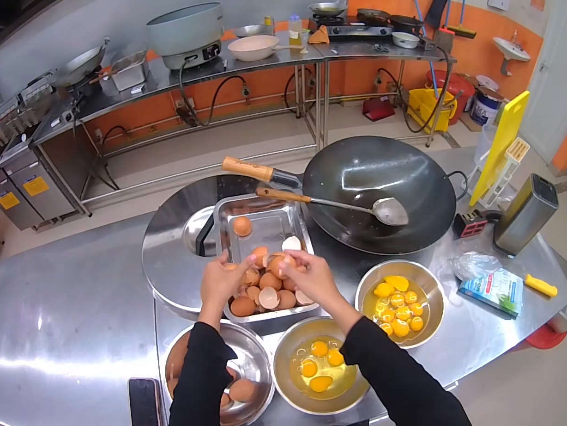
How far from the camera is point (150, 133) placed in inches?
96.10

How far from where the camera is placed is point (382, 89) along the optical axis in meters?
2.48

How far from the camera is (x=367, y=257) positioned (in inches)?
26.08

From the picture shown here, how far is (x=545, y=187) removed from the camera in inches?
19.43

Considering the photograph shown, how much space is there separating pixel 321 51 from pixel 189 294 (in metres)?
1.57

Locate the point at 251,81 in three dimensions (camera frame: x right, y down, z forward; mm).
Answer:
(-289, -1154, 2313)

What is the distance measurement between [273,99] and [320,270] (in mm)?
2279

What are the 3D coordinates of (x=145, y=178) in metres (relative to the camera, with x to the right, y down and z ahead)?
(-1.147, -0.296, 2.171)

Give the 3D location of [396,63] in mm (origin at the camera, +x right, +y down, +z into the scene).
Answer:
(1038, -1424, 2282)

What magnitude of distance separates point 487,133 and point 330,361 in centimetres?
85.7

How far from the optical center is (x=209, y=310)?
0.42 metres

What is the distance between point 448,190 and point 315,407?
584mm

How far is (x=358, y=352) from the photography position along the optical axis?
1.292 ft

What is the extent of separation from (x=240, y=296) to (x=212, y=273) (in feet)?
0.41

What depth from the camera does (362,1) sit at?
1.69 metres

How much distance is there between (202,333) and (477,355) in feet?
1.96

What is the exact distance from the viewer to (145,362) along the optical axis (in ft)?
1.81

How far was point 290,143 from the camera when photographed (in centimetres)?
212.3
